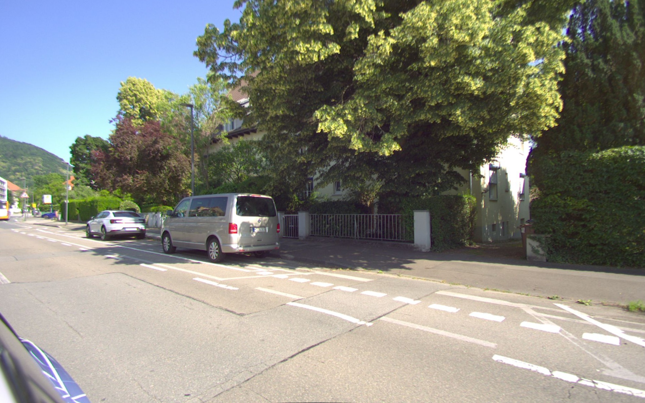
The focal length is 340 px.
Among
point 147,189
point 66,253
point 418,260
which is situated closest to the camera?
point 418,260

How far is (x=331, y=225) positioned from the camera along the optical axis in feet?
44.2

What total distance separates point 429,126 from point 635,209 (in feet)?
19.5

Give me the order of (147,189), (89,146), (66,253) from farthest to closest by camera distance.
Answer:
(89,146) > (147,189) > (66,253)

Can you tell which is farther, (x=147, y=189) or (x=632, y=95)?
(x=147, y=189)

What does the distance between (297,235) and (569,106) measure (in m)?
12.3

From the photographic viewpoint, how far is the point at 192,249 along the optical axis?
10.2 m

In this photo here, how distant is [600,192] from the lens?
767 centimetres

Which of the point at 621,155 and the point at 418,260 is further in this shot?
the point at 418,260

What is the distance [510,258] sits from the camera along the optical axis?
29.6 feet

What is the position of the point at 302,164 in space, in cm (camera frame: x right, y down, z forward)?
(-55, -131, 1256)

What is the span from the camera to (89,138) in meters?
52.5

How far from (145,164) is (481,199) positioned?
22.4m

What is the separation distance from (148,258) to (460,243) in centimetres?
1062

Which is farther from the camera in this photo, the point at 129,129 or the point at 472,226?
the point at 129,129

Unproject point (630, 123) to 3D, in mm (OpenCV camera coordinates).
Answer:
(6816, -1627, 7294)

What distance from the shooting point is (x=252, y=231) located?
9.32m

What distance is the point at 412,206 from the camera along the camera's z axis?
36.3ft

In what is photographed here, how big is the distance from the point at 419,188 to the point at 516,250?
12.5 ft

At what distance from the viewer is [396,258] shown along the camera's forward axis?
973cm

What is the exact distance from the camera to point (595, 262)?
7.89 m

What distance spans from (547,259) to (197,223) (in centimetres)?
948

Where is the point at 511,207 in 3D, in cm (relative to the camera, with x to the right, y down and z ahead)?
(1112, 42, 1920)
